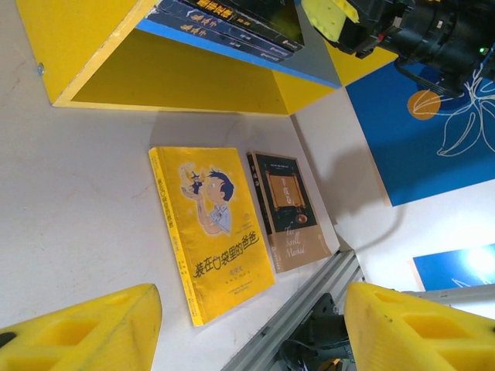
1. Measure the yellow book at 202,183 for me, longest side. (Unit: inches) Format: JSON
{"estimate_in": 8.1}
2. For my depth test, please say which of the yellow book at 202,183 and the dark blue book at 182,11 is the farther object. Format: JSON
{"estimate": "yellow book"}
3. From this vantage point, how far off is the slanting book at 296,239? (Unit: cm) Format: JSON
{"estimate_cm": 53.5}
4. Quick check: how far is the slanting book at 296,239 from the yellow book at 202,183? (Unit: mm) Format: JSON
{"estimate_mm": 223}
